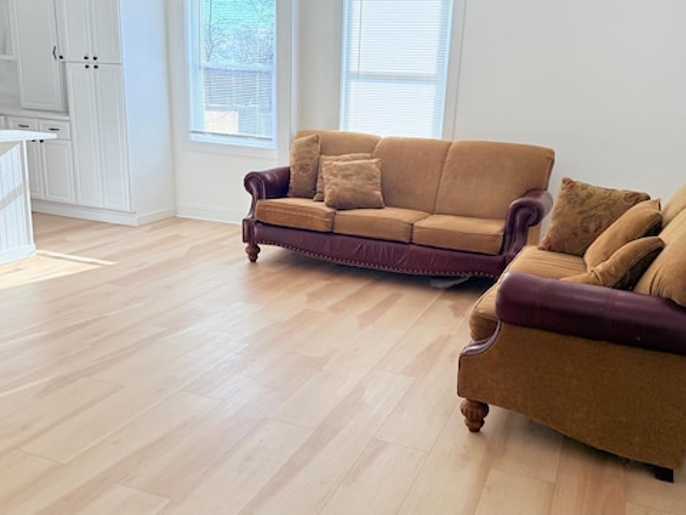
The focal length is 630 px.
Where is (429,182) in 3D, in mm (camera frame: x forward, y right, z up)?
(4651, 640, 554)

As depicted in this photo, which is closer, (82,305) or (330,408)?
(330,408)

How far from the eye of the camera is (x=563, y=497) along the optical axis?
82.1 inches

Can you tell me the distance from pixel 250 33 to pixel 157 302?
2720mm

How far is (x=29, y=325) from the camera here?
3383 millimetres

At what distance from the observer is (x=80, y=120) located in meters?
5.54

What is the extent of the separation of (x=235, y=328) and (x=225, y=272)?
1.05 meters

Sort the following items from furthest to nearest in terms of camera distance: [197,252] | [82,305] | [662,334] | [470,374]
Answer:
1. [197,252]
2. [82,305]
3. [470,374]
4. [662,334]

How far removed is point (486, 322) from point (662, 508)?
0.87 m

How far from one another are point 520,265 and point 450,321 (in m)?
0.70

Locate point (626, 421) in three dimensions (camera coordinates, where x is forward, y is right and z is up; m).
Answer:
(2.19, 1.00, -0.58)

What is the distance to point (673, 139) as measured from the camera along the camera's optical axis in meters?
4.29

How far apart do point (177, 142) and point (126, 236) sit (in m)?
1.11

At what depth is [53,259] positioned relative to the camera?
15.1ft

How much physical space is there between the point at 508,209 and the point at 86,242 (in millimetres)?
3258

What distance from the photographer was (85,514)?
6.35 feet

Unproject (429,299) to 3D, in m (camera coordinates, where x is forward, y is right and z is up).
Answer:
(4.04, 0.56, -0.27)

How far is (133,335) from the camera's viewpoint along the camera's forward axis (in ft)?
10.8

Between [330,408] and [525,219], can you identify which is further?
[525,219]

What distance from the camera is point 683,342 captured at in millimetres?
2013

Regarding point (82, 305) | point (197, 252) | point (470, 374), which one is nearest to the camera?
point (470, 374)

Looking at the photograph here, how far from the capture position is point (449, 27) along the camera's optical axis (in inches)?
187

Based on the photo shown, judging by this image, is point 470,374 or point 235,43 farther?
point 235,43
